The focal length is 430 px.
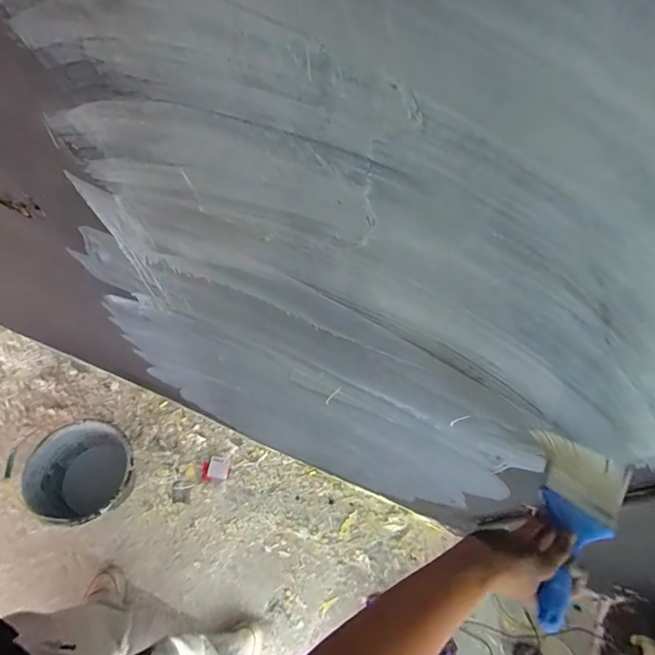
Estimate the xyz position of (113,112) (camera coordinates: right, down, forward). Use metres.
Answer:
(-0.197, -0.197, 0.396)

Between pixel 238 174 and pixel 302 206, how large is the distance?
6.7cm

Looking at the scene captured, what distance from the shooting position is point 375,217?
37.2 cm

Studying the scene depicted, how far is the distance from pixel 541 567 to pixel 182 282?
57.6 cm

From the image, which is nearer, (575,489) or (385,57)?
(385,57)

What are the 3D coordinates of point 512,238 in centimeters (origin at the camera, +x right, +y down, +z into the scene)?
(14.3, -6.9, 33.3)

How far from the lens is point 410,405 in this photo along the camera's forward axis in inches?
26.09

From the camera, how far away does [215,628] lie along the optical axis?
118.8 centimetres

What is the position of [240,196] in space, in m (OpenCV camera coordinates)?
(-0.086, -0.128, 0.424)

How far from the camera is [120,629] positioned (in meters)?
1.032

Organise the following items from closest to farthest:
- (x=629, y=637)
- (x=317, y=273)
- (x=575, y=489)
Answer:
(x=317, y=273)
(x=575, y=489)
(x=629, y=637)

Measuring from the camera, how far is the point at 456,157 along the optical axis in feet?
0.963

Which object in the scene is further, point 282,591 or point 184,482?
point 184,482

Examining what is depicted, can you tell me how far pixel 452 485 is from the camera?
3.096 ft

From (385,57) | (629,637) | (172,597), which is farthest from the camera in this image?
(172,597)

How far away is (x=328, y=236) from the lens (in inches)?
16.49

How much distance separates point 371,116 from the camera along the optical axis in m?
0.295

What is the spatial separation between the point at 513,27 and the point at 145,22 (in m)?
0.249

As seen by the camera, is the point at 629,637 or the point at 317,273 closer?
the point at 317,273

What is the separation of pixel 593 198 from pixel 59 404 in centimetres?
168.4

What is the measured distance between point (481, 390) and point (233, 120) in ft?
1.338

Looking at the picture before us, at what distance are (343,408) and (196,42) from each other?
627mm

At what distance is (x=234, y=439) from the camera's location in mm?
1446
